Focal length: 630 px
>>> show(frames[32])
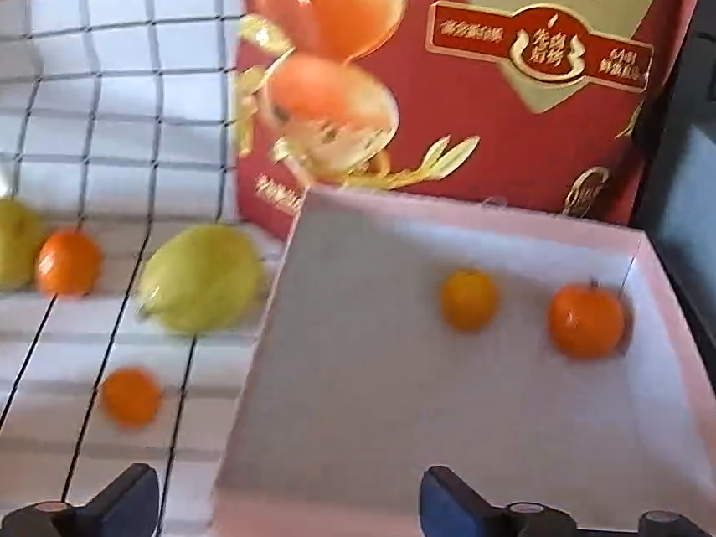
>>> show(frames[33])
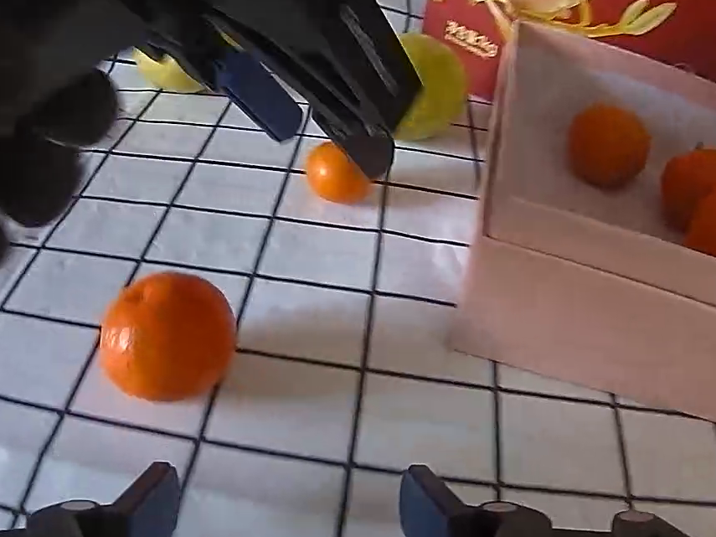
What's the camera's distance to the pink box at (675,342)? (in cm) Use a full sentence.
The camera depth at the pink box at (675,342) is 18.1 cm.

